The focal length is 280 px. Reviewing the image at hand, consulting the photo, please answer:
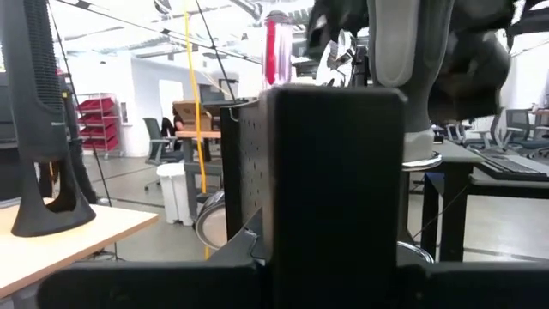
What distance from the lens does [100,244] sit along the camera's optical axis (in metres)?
0.778

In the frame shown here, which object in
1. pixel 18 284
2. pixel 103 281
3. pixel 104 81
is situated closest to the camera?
pixel 103 281

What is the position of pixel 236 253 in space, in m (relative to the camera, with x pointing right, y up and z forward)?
(-0.009, -0.021, 0.060)

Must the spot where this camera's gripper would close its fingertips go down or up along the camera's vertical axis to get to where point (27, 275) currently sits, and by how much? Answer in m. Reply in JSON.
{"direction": "down", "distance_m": 0.258}

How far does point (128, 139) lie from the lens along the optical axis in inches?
165.43

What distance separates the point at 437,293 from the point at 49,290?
0.166ft

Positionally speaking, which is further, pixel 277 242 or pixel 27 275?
pixel 27 275

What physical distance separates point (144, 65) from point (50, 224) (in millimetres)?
3860

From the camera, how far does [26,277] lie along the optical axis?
0.637 meters

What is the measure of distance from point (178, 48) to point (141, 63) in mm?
594

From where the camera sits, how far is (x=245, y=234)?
0.069m

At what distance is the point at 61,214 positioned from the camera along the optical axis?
86.5 cm

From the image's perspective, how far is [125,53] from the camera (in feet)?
13.433

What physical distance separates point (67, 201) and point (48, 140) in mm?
248

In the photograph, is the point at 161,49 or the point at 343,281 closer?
the point at 343,281

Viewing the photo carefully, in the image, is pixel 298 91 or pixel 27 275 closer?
pixel 298 91

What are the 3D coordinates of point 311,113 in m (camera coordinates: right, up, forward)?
(0.006, 0.008, 0.051)

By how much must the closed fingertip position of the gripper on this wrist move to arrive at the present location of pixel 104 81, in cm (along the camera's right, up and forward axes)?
(-258.8, 113.5, 400.2)

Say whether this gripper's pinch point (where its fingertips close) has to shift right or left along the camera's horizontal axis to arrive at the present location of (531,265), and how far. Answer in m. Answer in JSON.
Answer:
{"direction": "right", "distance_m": 0.023}

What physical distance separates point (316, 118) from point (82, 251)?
2.978ft

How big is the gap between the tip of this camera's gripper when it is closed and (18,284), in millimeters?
833

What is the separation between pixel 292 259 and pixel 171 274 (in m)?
0.025

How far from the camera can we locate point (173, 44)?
411.8cm

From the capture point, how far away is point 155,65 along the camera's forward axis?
4.164m

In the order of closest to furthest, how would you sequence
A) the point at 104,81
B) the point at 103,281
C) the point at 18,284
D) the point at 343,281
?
the point at 103,281 < the point at 343,281 < the point at 18,284 < the point at 104,81

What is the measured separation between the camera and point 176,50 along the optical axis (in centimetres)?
415.0

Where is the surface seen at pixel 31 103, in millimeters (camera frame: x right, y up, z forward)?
(-635, 138, 710)
